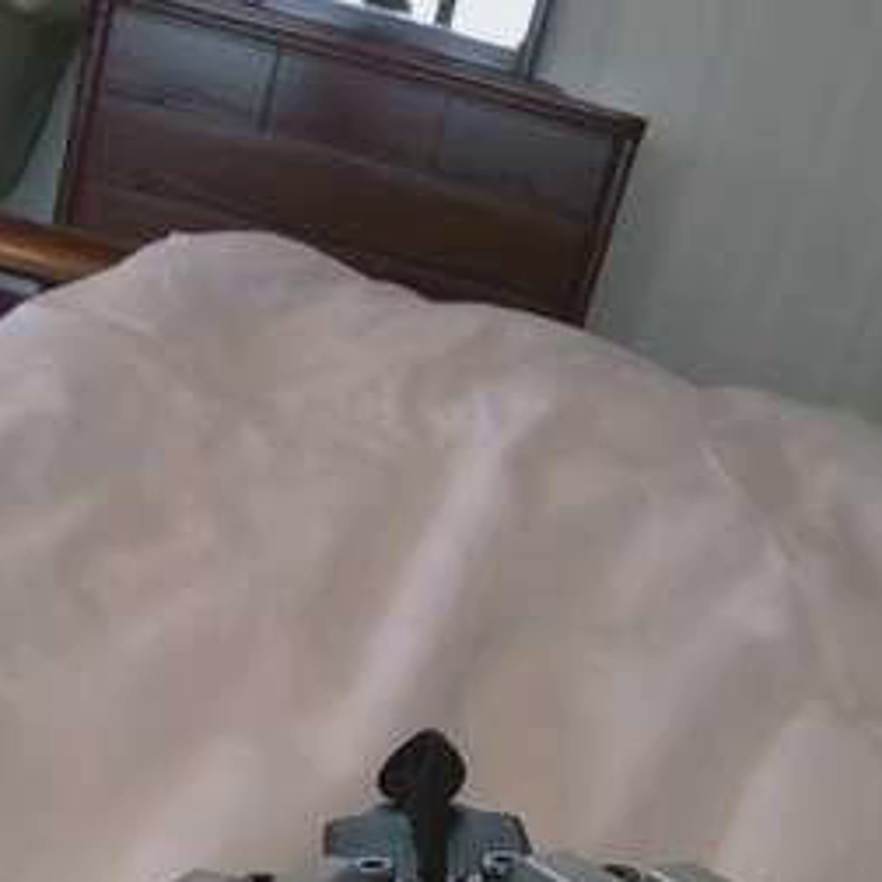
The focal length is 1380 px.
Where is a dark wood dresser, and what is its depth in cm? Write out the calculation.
Position in the image: (453, 180)
Edges: (77, 104), (613, 211)
Apparent size = √((613 - 77)² + (211 - 104)²) = 547 px
True size ≈ 114.0 cm
Distance from the camera = focal length × true size / apparent size = 1380 × 114.0 / 547 = 287.6 cm
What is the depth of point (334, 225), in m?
2.91
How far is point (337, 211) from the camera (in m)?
2.90
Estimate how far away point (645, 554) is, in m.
0.71
